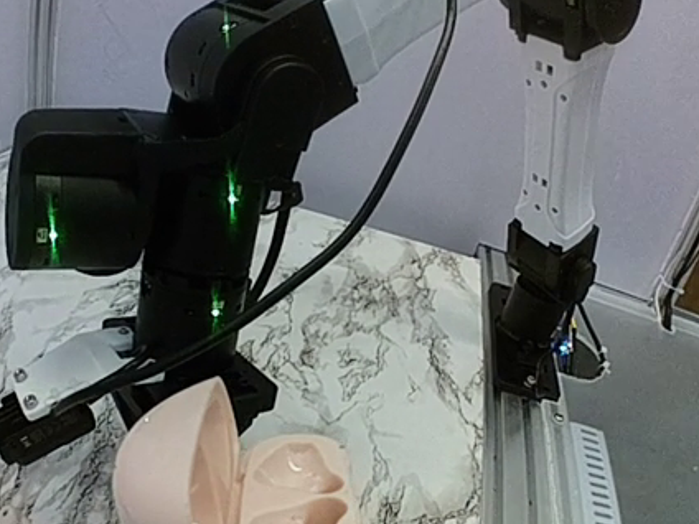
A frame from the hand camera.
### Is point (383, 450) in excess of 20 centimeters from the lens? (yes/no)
yes

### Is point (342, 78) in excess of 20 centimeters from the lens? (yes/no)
yes

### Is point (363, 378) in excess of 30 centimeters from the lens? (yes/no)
yes

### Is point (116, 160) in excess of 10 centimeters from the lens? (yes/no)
yes

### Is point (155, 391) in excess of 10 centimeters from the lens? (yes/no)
yes

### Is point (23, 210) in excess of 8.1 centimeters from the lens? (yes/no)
yes

